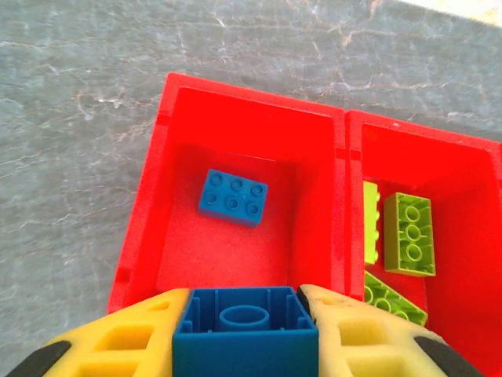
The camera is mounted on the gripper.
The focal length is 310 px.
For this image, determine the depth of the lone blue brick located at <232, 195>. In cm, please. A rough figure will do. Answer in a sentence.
The lone blue brick located at <232, 195> sits 23 cm from the camera.
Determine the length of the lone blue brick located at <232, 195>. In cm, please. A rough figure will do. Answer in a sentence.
Tip to tip, the lone blue brick located at <232, 195> measures about 5 cm.
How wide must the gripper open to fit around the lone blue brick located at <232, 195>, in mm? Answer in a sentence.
Side to side, the width of the lone blue brick located at <232, 195> is about 33 mm.
